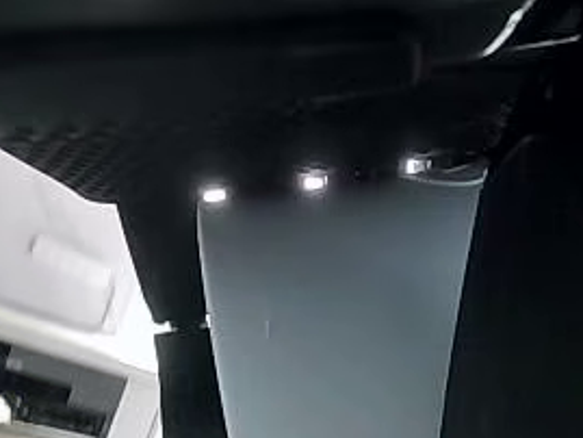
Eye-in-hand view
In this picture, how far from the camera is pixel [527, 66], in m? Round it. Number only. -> 0.07
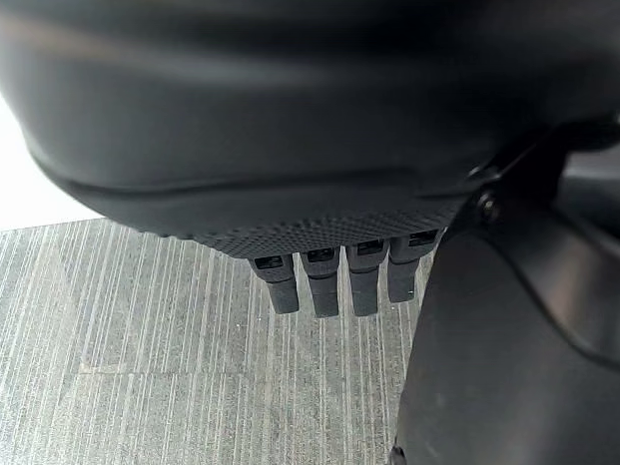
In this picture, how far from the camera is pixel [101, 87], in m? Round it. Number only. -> 0.05
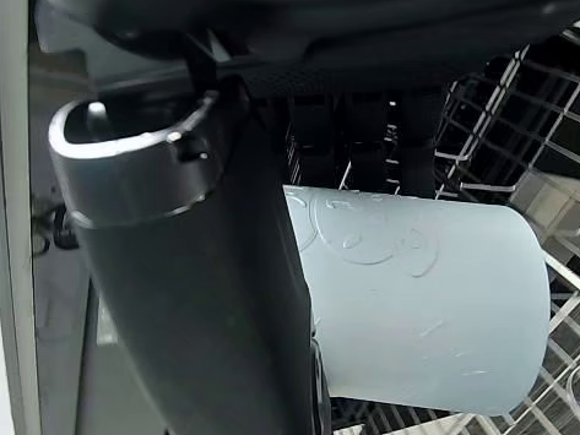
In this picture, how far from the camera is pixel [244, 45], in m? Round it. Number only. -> 0.05
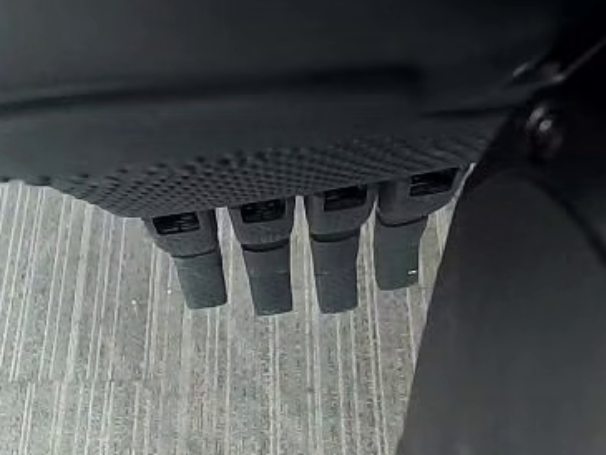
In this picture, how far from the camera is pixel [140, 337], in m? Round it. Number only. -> 0.60
